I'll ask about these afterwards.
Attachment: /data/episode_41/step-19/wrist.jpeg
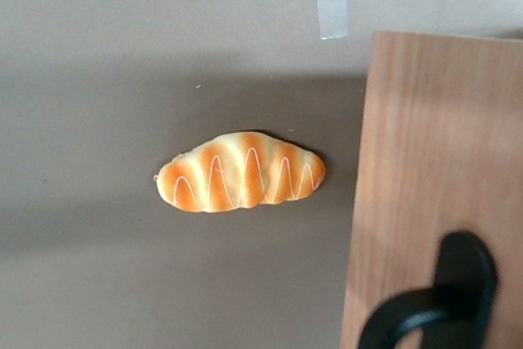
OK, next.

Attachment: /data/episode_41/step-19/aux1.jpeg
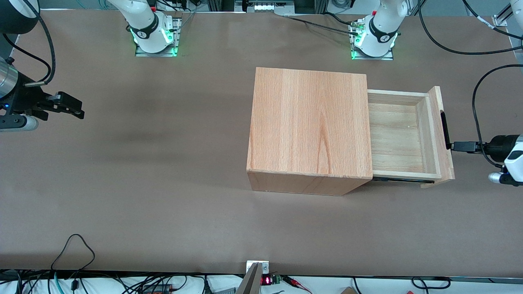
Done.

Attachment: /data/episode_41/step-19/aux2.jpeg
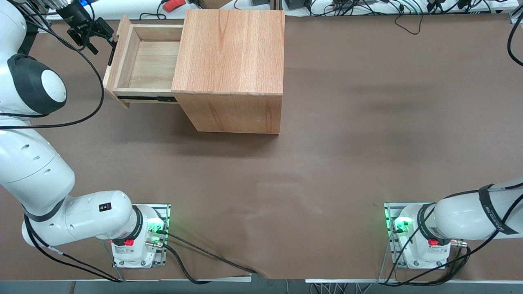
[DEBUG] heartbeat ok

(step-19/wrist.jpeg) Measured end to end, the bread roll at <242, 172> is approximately 13.5 cm.
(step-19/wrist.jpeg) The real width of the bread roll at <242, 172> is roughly 5.9 cm.
